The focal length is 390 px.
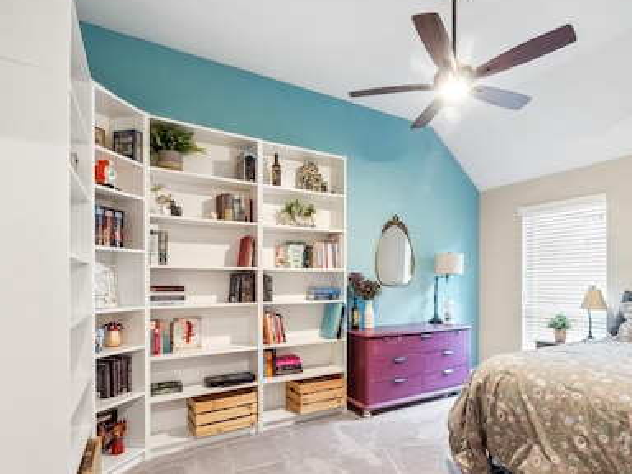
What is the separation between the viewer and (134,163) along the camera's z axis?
8.82 ft

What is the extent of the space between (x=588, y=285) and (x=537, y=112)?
1.71 m

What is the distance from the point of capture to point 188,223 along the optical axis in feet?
9.69

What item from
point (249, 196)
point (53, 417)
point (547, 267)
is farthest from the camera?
point (547, 267)

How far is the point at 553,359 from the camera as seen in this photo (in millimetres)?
1975

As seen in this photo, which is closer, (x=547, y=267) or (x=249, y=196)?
(x=249, y=196)

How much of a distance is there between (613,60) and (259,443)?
151 inches

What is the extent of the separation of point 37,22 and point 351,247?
8.69 feet

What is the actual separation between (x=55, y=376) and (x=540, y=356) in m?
2.31

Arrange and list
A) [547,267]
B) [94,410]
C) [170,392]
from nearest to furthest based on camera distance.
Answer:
[94,410] → [170,392] → [547,267]

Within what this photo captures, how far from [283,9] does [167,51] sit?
1003 millimetres

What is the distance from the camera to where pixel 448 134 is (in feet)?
14.1

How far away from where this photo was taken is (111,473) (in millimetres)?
2308

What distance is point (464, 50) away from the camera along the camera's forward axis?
2.95 metres

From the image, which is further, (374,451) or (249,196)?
(249,196)

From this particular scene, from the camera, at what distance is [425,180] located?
423 cm

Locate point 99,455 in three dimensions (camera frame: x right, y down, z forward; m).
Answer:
(-1.09, 1.13, 2.03)

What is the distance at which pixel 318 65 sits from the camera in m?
3.28

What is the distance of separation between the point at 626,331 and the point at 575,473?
1.73 m

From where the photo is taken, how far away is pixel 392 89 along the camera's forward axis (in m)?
2.42

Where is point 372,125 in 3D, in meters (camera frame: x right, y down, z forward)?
(0.60, -1.07, 3.96)

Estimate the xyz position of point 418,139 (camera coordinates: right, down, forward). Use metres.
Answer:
(1.14, -1.03, 4.23)

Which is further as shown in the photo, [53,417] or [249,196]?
[249,196]
